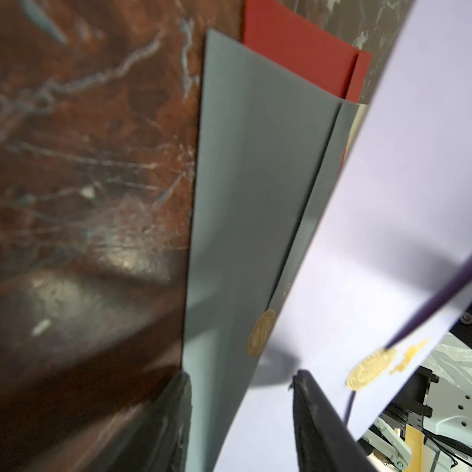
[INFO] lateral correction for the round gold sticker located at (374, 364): right
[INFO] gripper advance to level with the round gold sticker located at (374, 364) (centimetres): 2.2
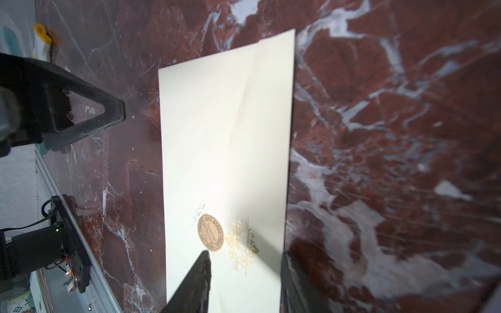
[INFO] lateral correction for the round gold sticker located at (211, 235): left
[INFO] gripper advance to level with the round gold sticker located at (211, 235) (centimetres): 2.7
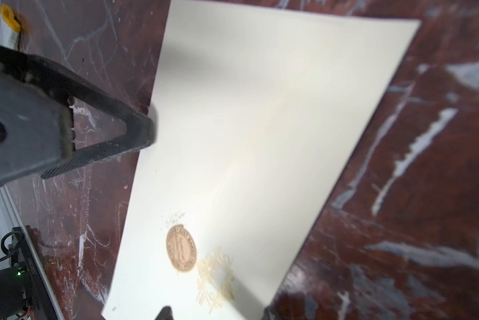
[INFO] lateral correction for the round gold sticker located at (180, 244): left
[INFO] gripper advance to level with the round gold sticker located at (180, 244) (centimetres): 3.9
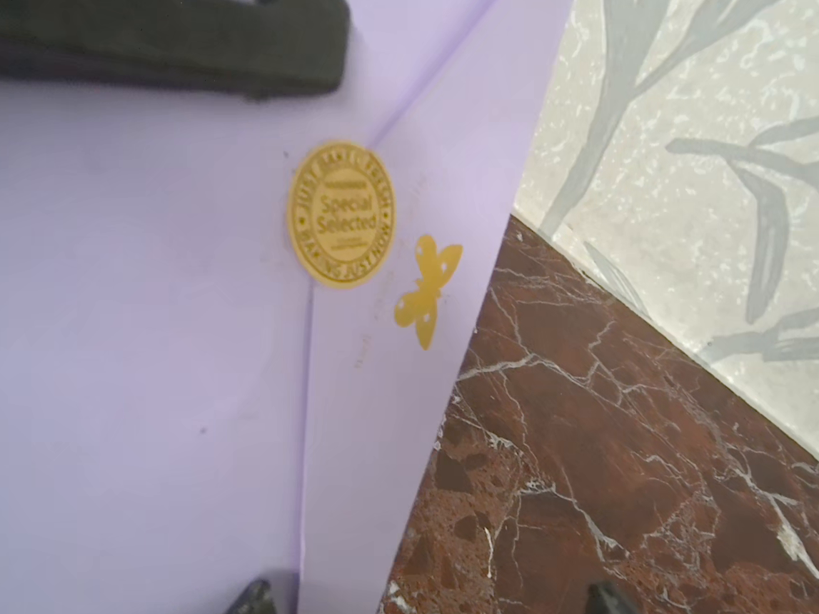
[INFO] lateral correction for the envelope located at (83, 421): left
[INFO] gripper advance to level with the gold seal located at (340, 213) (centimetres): 2.5
